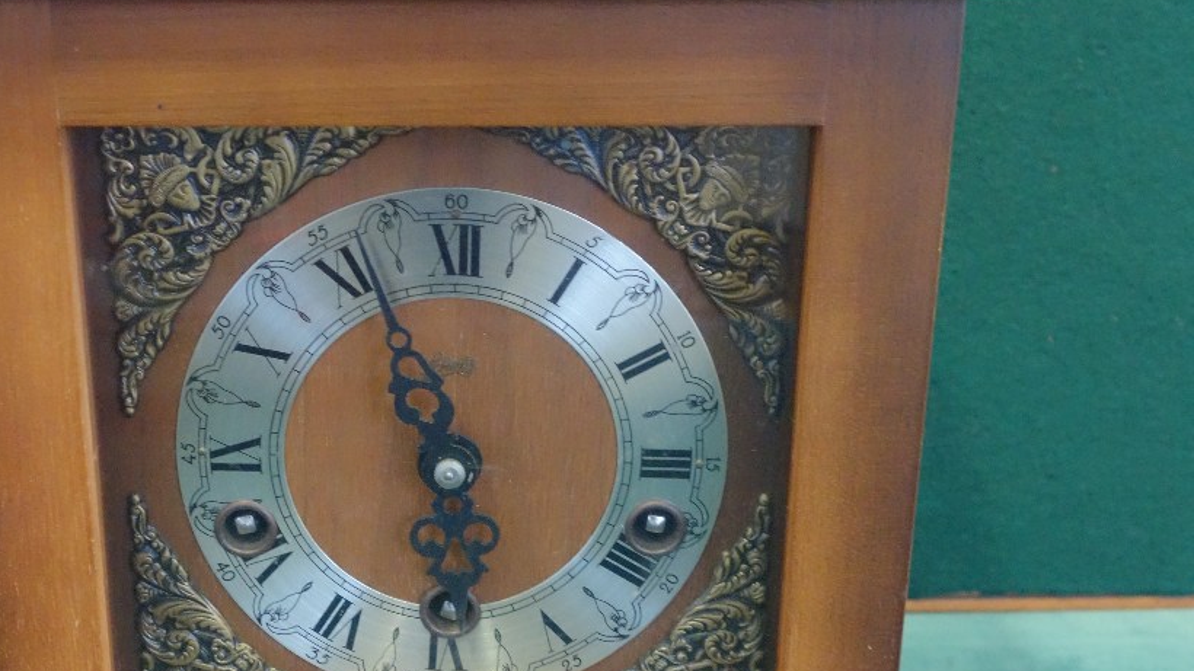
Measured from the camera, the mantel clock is 20.4 in away.
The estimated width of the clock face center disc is 2.8 in.
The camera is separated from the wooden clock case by 19.0 in.
